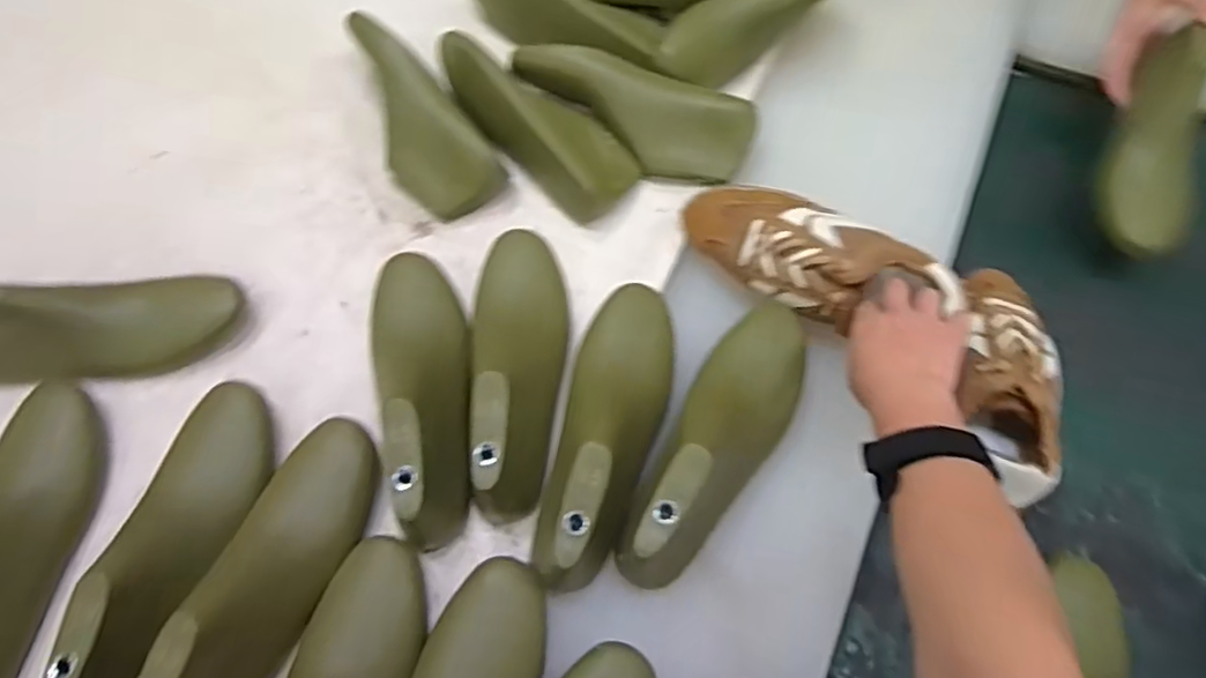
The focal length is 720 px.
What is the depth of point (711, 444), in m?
0.519
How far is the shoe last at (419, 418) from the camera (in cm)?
58.3
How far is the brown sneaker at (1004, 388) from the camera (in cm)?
62.9
